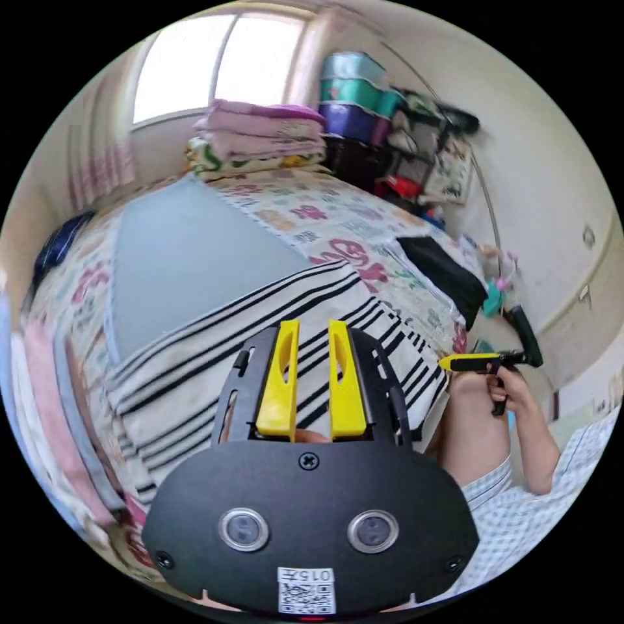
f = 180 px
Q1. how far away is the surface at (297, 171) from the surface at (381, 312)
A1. 156.5 centimeters.

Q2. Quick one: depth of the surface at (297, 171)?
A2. 129.9 centimeters.

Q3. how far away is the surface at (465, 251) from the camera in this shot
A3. 97.9 centimeters.

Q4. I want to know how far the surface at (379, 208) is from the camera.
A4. 107.6 centimeters.

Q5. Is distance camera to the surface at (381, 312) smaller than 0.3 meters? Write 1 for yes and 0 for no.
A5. 0

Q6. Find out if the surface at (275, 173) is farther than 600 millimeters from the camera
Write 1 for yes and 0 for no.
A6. 1

